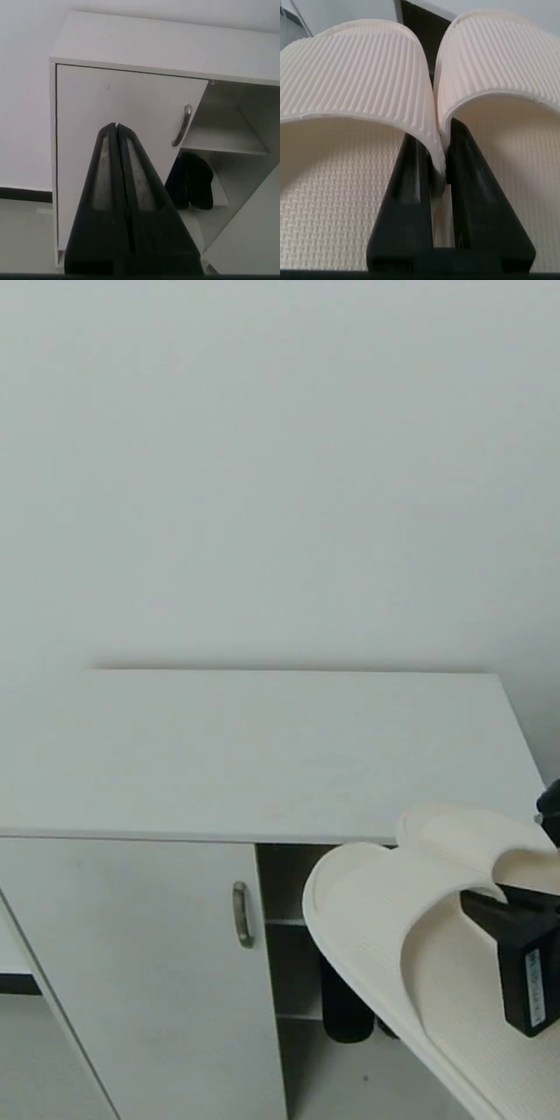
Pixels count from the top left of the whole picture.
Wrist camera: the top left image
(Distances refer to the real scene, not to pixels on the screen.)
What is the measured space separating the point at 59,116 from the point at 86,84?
0.063m

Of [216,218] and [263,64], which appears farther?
[216,218]

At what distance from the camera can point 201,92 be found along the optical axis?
363 millimetres

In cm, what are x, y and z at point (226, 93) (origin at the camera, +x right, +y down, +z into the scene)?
(19.6, -10.8, 64.1)

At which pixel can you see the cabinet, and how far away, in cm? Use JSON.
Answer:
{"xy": [120, 93], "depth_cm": 34.1}

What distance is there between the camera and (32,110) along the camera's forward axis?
1.972 feet

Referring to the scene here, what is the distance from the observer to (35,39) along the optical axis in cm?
49.8

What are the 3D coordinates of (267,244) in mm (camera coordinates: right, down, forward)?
(253, 213, 563)

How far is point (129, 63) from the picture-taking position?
319 millimetres

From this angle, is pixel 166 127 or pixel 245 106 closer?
pixel 166 127

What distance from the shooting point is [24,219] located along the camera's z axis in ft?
2.517

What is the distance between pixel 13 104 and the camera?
0.585 m

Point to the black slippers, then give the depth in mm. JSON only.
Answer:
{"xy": [195, 181], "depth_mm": 660}

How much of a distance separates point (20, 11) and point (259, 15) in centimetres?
46.3

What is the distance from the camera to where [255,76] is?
359 mm

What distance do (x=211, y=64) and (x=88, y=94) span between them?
0.171 m

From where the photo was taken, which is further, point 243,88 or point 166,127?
point 243,88

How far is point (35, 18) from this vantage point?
1.554 feet

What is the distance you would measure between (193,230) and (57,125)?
570mm
